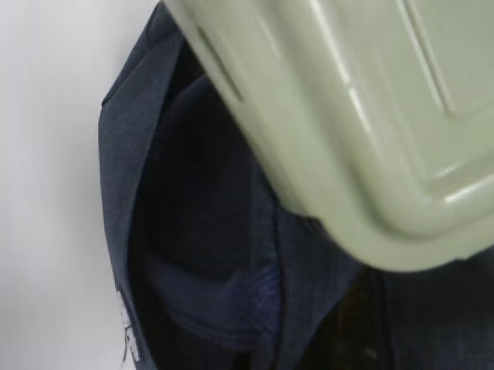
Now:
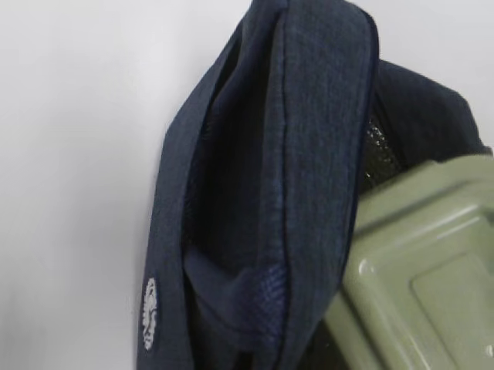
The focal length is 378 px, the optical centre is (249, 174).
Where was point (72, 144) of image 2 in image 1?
[47, 94]
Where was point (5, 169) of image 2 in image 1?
out of view
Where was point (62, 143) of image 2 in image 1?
[37, 94]
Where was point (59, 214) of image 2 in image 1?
[46, 167]
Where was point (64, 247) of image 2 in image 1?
[56, 200]
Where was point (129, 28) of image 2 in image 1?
out of view
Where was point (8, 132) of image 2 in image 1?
out of view
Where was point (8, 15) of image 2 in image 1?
out of view
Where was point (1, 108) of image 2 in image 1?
out of view
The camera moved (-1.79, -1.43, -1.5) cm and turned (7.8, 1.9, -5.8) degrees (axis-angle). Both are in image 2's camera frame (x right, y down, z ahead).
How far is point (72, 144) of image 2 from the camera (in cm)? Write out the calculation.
Match in image 1: (47, 94)
Lens distortion: small
Without the rotation = (47, 94) rotated by (-7.8, -1.9, 5.8) degrees = (42, 125)
Parallax in x = 42 − 72 = -30 px
Pixels from centre = 42 − 249 = -207 px
Depth = (focal length × move right − pixels from centre × move ahead) ÷ parallax = (378 × (-1.79) − (-207) × (-1.5)) ÷ (-30) = (-676.62 − 310.5) ÷ (-30) = -987.12 ÷ (-30) = 32.9 cm
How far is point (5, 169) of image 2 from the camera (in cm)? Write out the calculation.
Match in image 1: out of view, so can't triangulate
Depth ≈ 32.6 cm
